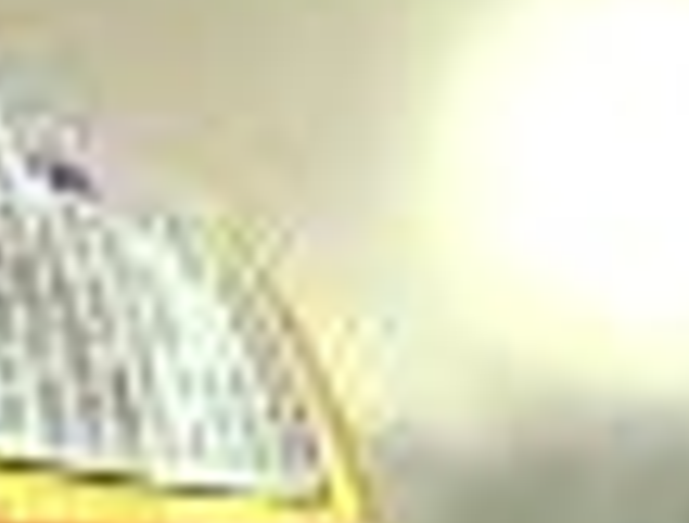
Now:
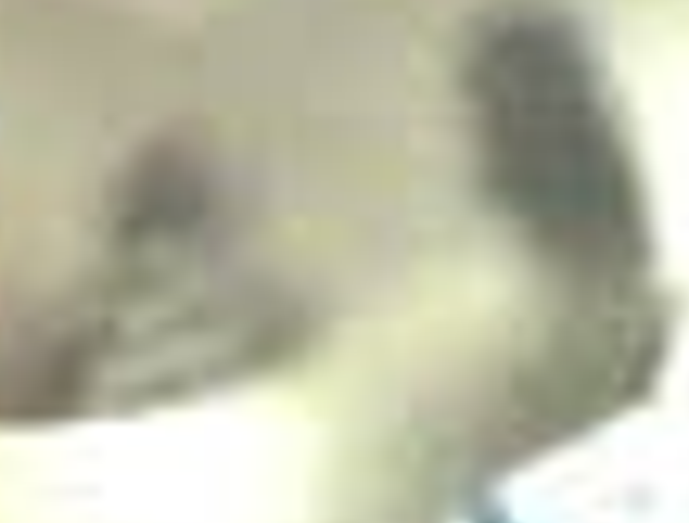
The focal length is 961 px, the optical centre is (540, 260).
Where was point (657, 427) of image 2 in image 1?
out of view
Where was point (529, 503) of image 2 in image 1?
out of view
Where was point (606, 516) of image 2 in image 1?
out of view
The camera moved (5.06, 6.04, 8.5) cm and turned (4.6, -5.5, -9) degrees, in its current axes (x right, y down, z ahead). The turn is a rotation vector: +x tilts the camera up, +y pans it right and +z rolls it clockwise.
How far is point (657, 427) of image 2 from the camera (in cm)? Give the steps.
Match in image 1: out of view, so can't triangulate
Depth ≈ 8.5 cm
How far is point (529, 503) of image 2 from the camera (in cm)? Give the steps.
Match in image 1: out of view, so can't triangulate
Depth ≈ 8.1 cm
